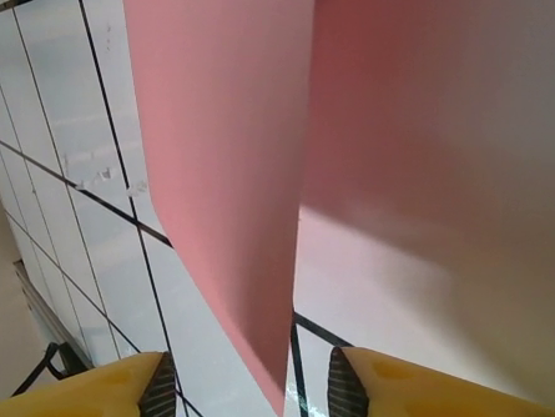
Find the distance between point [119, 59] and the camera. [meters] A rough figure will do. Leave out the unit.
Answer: 0.17
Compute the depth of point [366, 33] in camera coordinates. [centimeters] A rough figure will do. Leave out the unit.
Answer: 9
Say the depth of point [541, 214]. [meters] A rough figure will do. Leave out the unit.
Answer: 0.08
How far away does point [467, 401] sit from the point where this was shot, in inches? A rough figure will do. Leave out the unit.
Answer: 3
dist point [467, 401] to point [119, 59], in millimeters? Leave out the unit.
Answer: 150
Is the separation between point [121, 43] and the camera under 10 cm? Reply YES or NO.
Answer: NO
